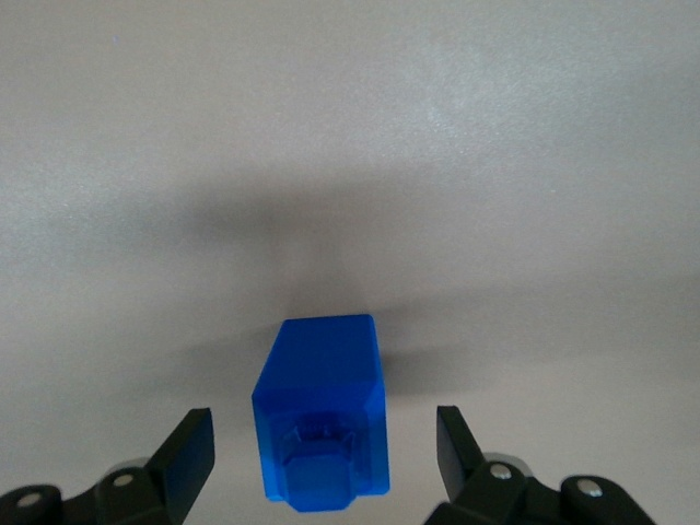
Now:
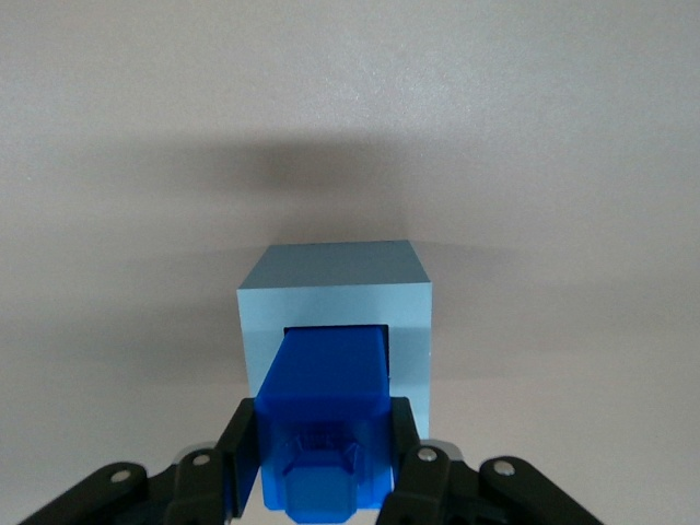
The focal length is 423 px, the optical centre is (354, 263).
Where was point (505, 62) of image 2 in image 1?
out of view
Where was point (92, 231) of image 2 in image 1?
[628, 255]
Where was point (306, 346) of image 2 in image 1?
moved
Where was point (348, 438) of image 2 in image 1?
moved
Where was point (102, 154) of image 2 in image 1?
[655, 149]
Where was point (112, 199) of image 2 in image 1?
[661, 207]
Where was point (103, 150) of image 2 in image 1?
[658, 142]
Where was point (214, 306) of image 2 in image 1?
out of view
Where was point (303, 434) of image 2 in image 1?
moved
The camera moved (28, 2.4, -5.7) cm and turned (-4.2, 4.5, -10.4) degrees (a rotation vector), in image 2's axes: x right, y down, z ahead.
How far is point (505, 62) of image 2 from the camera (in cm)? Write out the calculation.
In image 1: out of view, so can't triangulate
Estimated depth ~ 23.8 cm
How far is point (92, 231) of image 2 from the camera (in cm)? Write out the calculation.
In image 1: (628, 255)
Lens distortion: small
Without the rotation = (628, 255) rotated by (4.2, -4.5, 10.4) degrees = (583, 270)
Parallax in x = 583 - 92 = 491 px
Pixels from centre = 583 - 354 = 229 px
Depth = (focal length * move right - pixels from centre * move ahead) / parallax = (423 * 28 - 229 * (-5.7)) / 491 = (11844 - (-1305.3)) / 491 = 13149.3 / 491 = 26.8 cm
